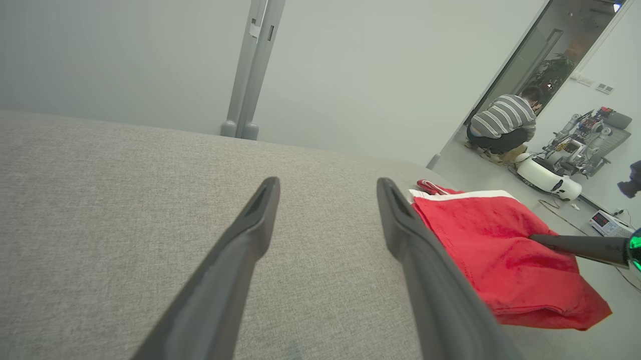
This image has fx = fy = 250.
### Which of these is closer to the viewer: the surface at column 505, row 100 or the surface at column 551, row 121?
Out of the surface at column 505, row 100 and the surface at column 551, row 121, closest to the camera is the surface at column 505, row 100.

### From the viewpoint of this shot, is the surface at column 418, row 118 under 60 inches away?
Yep.

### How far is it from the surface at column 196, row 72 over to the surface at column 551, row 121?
The real-world distance between the surface at column 196, row 72 and the surface at column 551, row 121 is approximately 157.2 inches.

